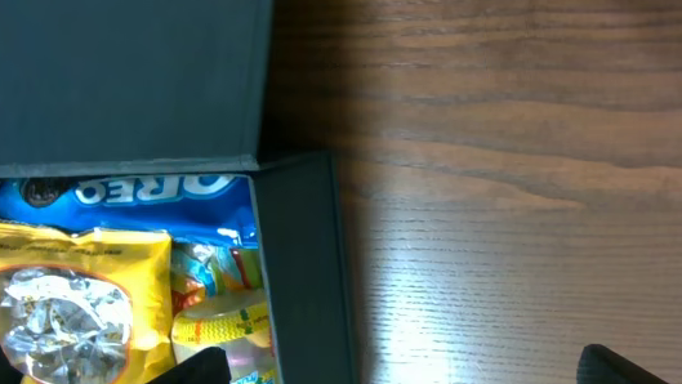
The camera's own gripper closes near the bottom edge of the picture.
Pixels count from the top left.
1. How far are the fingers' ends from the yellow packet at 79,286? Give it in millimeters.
The yellow packet at 79,286 is 201 millimeters away.
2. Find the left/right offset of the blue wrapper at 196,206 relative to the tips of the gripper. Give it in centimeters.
My estimate is 9.7 centimeters left.
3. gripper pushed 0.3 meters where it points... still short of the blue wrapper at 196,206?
no
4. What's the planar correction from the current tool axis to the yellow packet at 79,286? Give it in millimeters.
Shift 164 millimeters left and 45 millimeters down.
